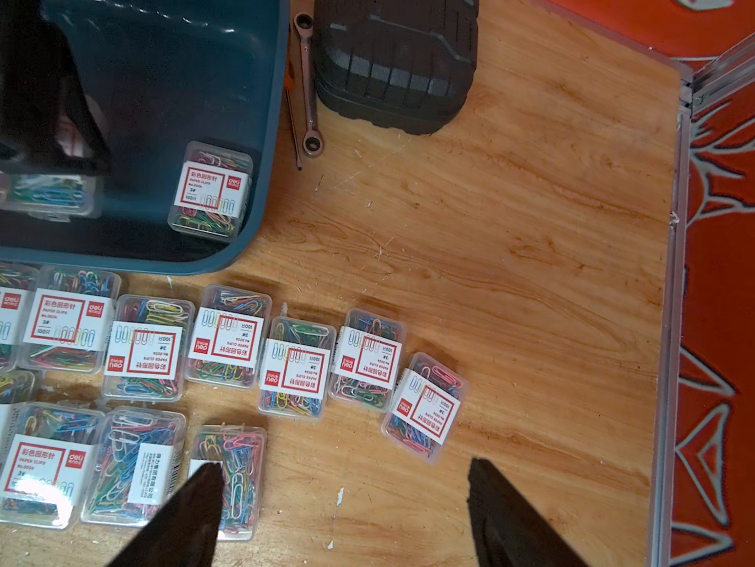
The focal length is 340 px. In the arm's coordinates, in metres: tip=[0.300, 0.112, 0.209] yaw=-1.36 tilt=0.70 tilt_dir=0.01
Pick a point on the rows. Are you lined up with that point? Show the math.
Rows: pixel (147, 348)
Where the gripper would land, going straight down: (310, 409)
Offset right in the picture ≈ -0.119 m
Offset up in the picture ≈ 0.041 m
Picture right, in the arm's axes = (cos(yaw), sin(yaw)) = (cos(-1.36), sin(-1.36)) = (0.209, -0.978)
Picture up, in the arm's axes = (-sin(yaw), cos(yaw)) = (0.978, 0.209)
Move = offset right · picture right + offset up · picture up = -0.119 · (0.209, -0.978) + 0.041 · (0.978, 0.209) = (0.015, 0.125) m
Goal = tip + move = (0.300, 0.112) + (0.015, 0.125) = (0.315, 0.237) m
Distance to move = √(0.015² + 0.125²) = 0.126 m
Lined up (within 0.02 m)? 0.126 ≥ 0.02, so no
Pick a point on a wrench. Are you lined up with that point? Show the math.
Wrench: pixel (307, 79)
Where the gripper would land, going straight down: (310, 409)
Offset right in the picture ≈ -0.012 m
Offset up in the picture ≈ 0.279 m
Picture right, in the arm's axes = (cos(yaw), sin(yaw)) = (cos(-1.36), sin(-1.36)) = (0.209, -0.978)
Picture up, in the arm's axes = (-sin(yaw), cos(yaw)) = (0.978, 0.209)
Move = offset right · picture right + offset up · picture up = -0.012 · (0.209, -0.978) + 0.279 · (0.978, 0.209) = (0.270, 0.070) m
Goal = tip + move = (0.300, 0.112) + (0.270, 0.070) = (0.570, 0.182) m
Distance to move = √(0.270² + 0.070²) = 0.279 m
Lined up (within 0.02 m)? 0.279 ≥ 0.02, so no
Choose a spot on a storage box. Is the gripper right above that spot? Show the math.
Storage box: pixel (186, 69)
Where the gripper would land, going straight down: (310, 409)
Offset right in the picture ≈ -0.120 m
Offset up in the picture ≈ 0.273 m
Picture right, in the arm's axes = (cos(yaw), sin(yaw)) = (cos(-1.36), sin(-1.36)) = (0.209, -0.978)
Picture up, in the arm's axes = (-sin(yaw), cos(yaw)) = (0.978, 0.209)
Move = offset right · picture right + offset up · picture up = -0.120 · (0.209, -0.978) + 0.273 · (0.978, 0.209) = (0.242, 0.174) m
Goal = tip + move = (0.300, 0.112) + (0.242, 0.174) = (0.542, 0.286) m
Distance to move = √(0.242² + 0.174²) = 0.298 m
Lined up (within 0.02 m)? 0.298 ≥ 0.02, so no
